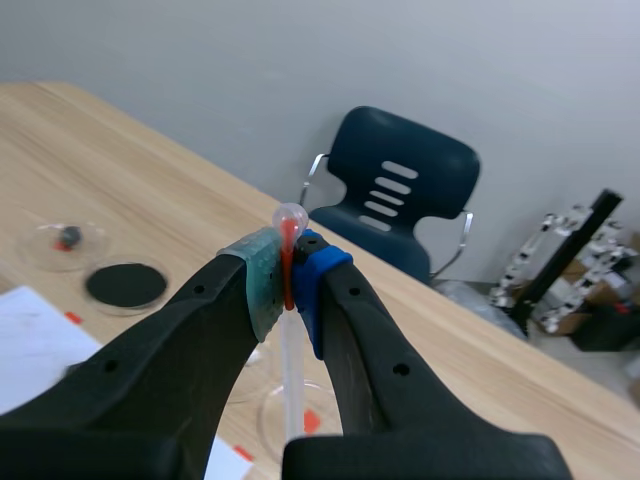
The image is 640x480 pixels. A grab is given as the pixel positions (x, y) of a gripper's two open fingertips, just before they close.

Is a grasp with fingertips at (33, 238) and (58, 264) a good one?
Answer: No

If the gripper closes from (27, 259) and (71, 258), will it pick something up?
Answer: No

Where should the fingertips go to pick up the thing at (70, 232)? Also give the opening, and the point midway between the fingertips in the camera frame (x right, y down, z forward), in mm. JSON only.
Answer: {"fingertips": [[51, 243], [91, 241]], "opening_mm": 41, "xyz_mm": [-303, 5, 461]}

